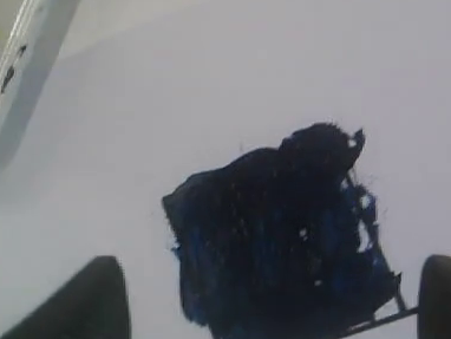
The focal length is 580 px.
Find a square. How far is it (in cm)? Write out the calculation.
Location: (279, 248)
Edge pixels: (180, 287), (376, 214)
Size in pixels = √((376 - 180)² + (287 - 214)²) = 209 px
Physical size ≈ 9.3 cm
Distance from the camera = focal length · physical size / size in pixels = 580 · 9.3 / 209 = 25.8 cm
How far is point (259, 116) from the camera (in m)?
0.26
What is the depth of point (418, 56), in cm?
25.2
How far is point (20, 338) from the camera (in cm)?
8.3
